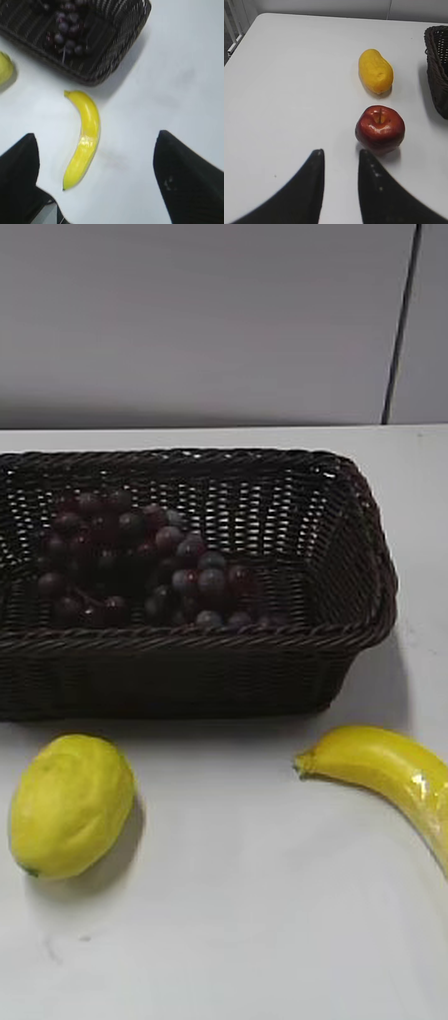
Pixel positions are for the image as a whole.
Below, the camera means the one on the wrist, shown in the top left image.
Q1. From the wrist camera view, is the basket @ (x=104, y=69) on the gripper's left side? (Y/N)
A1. N

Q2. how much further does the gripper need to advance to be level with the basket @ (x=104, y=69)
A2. Something like 23.8 centimetres.

